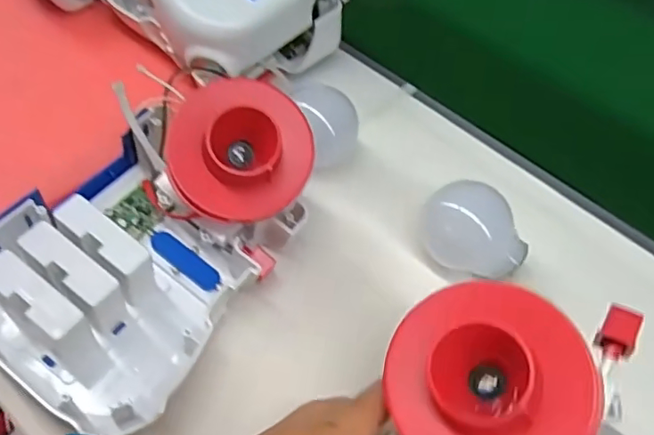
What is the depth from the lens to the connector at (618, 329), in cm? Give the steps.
Edges: (631, 309), (608, 356)
True span across the view ≈ 2.5 cm
Apparent span = √((631 − 608)² + (356 − 309)²) = 52 px
Focal length ≈ 560 px
Distance = focal length × true span ÷ apparent span = 560 × 2.5 ÷ 52 = 26.9 cm
